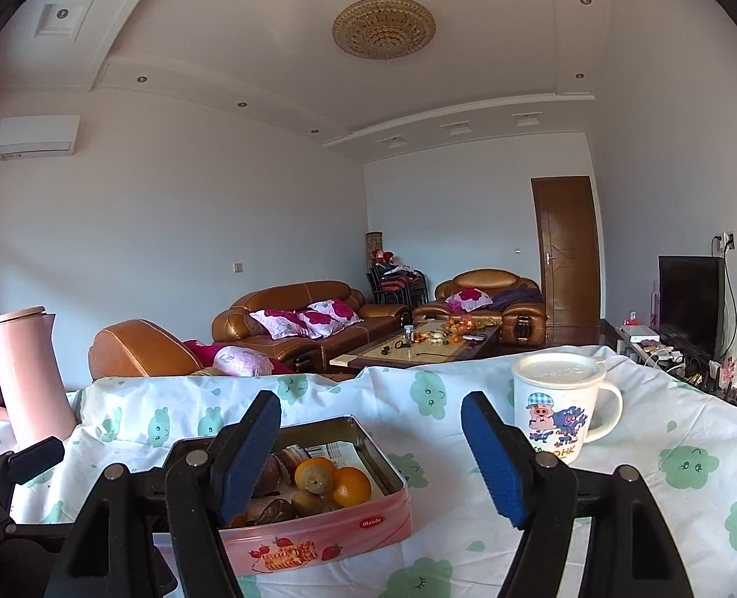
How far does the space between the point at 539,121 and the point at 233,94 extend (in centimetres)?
370.4

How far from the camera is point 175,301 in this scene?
2312 millimetres

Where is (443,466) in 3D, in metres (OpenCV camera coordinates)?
(0.074, 0.165, 0.270)

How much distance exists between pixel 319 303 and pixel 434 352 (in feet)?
5.654

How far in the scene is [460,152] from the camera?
4.157 m

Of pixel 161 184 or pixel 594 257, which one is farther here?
pixel 594 257

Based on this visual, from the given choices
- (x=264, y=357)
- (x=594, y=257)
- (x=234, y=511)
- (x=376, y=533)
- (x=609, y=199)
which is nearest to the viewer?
(x=234, y=511)

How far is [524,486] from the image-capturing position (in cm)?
6.2

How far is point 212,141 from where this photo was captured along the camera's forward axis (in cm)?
258.9

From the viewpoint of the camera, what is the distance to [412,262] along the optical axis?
467.7cm

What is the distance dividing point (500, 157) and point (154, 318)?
4638 millimetres

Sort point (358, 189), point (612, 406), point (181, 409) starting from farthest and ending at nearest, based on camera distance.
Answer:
point (358, 189) → point (181, 409) → point (612, 406)

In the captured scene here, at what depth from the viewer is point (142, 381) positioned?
39.2cm

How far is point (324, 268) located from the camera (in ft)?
13.121

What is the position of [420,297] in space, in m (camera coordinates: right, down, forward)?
(0.736, -0.027, 4.403)

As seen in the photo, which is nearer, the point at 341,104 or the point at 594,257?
the point at 341,104

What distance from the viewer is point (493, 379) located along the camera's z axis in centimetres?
36.4

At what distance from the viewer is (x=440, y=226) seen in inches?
174.13

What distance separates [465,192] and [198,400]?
177.41 inches

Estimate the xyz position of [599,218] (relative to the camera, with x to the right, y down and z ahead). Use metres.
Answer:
(3.193, -1.156, 3.331)

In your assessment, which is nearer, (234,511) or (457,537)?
(234,511)

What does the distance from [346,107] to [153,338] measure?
10.562 ft

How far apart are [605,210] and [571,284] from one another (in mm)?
1151
